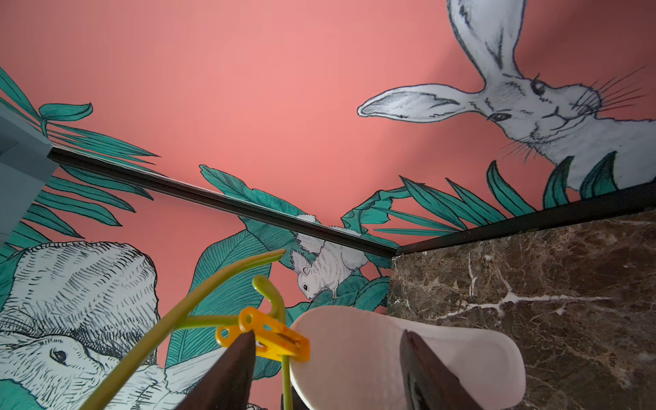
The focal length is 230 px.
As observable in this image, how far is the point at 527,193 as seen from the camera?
30.9 cm

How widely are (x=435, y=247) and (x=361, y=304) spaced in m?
0.273

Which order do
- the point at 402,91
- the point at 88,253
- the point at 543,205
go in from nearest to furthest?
1. the point at 402,91
2. the point at 543,205
3. the point at 88,253

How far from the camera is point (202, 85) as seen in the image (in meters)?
0.288

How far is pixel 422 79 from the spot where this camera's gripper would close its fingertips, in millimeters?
215

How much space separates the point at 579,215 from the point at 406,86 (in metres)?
0.269

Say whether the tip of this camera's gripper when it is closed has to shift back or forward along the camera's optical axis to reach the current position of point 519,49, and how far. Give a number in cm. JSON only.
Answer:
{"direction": "forward", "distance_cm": 7.3}

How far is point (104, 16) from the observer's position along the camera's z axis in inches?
9.27

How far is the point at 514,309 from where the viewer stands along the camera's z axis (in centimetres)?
31.5

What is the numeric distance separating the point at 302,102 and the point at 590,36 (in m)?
0.234

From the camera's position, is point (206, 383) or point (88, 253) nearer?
point (206, 383)

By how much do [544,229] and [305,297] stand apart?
20.72 inches

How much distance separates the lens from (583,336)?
0.241m

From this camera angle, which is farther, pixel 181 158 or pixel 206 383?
pixel 181 158

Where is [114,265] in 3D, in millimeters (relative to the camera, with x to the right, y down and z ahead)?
(-514, 126, 561)

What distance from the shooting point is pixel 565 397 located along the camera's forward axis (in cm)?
24.3

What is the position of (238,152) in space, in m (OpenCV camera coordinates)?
(-0.157, -0.098, 0.416)

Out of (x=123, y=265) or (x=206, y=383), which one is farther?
(x=123, y=265)

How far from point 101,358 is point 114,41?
23.83 inches

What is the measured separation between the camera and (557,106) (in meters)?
0.197

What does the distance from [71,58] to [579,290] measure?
680 mm

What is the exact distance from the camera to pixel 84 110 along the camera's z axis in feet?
1.354

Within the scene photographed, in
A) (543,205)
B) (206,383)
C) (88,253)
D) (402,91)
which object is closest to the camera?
(206,383)

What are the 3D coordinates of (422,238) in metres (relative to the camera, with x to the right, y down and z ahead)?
(0.236, 0.063, 0.554)

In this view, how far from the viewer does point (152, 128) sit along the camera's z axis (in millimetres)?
415

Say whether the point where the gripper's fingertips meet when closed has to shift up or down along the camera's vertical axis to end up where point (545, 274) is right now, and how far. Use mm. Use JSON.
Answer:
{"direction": "down", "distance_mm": 25}

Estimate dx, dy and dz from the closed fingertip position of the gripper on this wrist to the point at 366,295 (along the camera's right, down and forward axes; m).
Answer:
(0.123, 0.184, 0.591)
